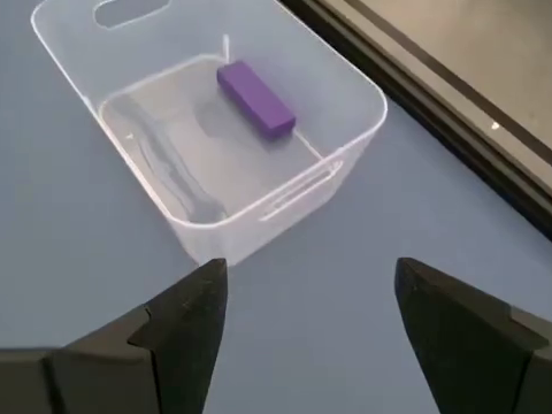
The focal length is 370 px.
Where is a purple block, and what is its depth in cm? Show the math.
Position in the image: (258, 102)
Edges: (242, 111), (268, 87)
Span in pixels = sqrt((268 - 242)**2 + (111 - 87)**2) = 35 px
Physical span ~ 2.7 cm
Distance from the camera = focal length * physical span / span in pixels = 370 * 2.7 / 35 = 28.5 cm
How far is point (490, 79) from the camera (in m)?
1.55
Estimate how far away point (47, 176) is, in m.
0.26
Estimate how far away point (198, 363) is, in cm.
7.8
